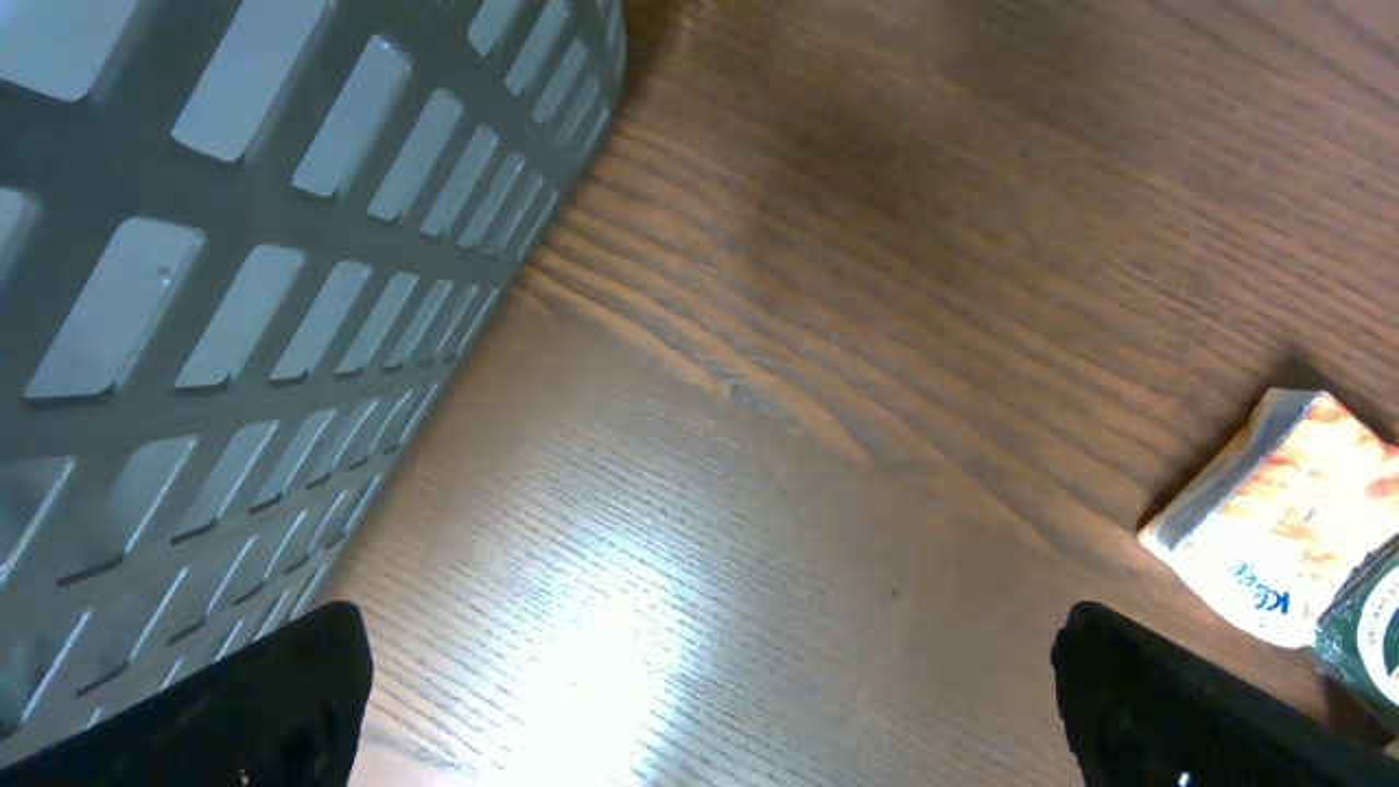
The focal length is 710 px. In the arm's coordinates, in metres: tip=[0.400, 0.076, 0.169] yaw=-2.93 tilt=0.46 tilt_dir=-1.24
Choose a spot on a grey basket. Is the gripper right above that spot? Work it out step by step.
Grey basket: pixel (294, 162)
Spot straight below the gripper: (729, 482)
Gap right in the image ≈ -0.059 m
Gap up in the image ≈ 0.067 m
Image right, in the arm's axes = (cos(yaw), sin(yaw)) = (cos(-2.93), sin(-2.93)) = (-0.978, -0.210)
Image up, in the arm's axes = (-sin(yaw), cos(yaw)) = (0.210, -0.978)
Move = gap right · image right + gap up · image up = -0.059 · (-0.978, -0.210) + 0.067 · (0.210, -0.978) = (0.072, -0.053) m
New position = tip + move = (0.400, 0.076) + (0.072, -0.053) = (0.472, 0.023) m
Distance to move = √(0.072² + (-0.053)²) = 0.089 m
Lined up (within 0.02 m)? 0.089 ≥ 0.02, so no
